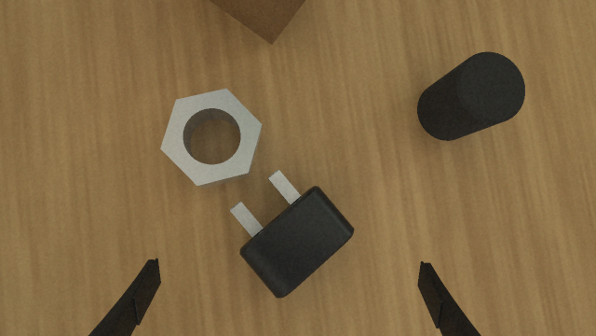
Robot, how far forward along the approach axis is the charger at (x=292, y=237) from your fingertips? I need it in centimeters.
3.9 centimeters
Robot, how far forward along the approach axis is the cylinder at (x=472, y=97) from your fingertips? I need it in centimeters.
5.6 centimeters
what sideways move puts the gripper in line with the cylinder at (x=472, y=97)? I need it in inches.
2.9 inches to the right
